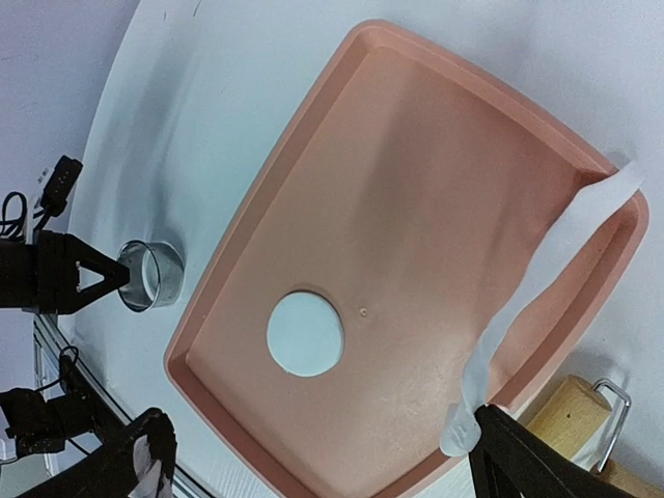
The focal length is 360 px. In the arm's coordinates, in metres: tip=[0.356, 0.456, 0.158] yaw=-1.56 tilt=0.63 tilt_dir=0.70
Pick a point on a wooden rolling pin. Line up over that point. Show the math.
Wooden rolling pin: at (577, 410)
Going straight down, the gripper lands at: (420, 329)
Offset right in the image: about 0.105 m
Offset up in the image: about -0.043 m
Image right, in the arm's axes = (cos(yaw), sin(yaw)) = (cos(-1.56), sin(-1.56)) = (0.011, -1.000)
Image up, in the arm's axes = (-sin(yaw), cos(yaw)) = (1.000, 0.011)
Move = offset right * image right + offset up * image up = 0.105 * (0.011, -1.000) + (-0.043) * (1.000, 0.011) = (-0.042, -0.105) m
Goal = tip + move = (0.356, 0.456) + (-0.042, -0.105) = (0.314, 0.351) m
Length of the move = sqrt((-0.042)^2 + (-0.105)^2) = 0.113 m
Lined up to begin with (within 0.02 m)? 0.113 >= 0.02, so no
